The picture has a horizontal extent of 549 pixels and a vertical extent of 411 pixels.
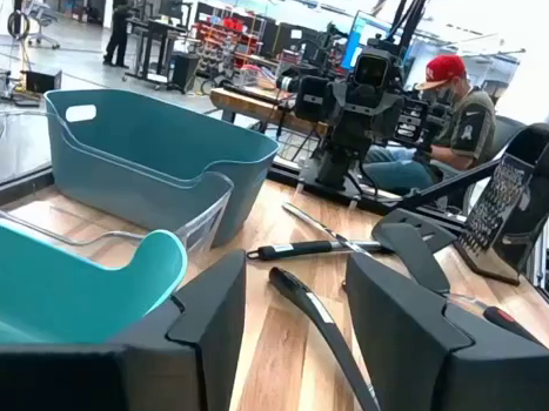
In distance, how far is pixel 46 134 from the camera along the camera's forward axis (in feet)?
1.68

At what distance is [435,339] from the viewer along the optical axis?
6.3 cm

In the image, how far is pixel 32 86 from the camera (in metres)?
3.57

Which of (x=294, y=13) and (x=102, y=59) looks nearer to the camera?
(x=294, y=13)

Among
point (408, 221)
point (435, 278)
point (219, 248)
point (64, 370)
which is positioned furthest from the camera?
point (408, 221)

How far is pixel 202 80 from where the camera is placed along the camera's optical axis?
4.37 metres

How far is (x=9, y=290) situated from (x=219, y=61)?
13.963ft

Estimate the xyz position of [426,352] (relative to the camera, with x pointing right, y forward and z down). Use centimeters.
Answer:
(2.6, 6.6, 2.6)

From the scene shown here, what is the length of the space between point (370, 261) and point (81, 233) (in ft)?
1.40

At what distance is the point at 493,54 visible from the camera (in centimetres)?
383.1

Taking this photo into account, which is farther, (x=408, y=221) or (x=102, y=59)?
(x=102, y=59)

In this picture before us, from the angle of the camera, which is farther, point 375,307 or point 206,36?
point 206,36

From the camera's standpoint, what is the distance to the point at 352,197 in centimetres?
78.9

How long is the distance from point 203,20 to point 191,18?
159mm

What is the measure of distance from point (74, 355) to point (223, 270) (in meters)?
0.06

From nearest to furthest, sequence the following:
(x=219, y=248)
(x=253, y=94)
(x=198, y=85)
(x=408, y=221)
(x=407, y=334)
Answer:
1. (x=407, y=334)
2. (x=219, y=248)
3. (x=408, y=221)
4. (x=253, y=94)
5. (x=198, y=85)

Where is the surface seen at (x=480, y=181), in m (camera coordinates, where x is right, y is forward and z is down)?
(0.438, 0.821, -0.051)

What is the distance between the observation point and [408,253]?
0.59 metres

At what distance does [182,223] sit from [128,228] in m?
0.08

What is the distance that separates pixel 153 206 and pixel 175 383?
0.43m

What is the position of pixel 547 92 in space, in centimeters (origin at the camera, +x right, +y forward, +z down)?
(264.3, 373.8, -110.0)

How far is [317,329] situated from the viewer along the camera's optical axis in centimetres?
39.5

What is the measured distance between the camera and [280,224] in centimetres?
62.5
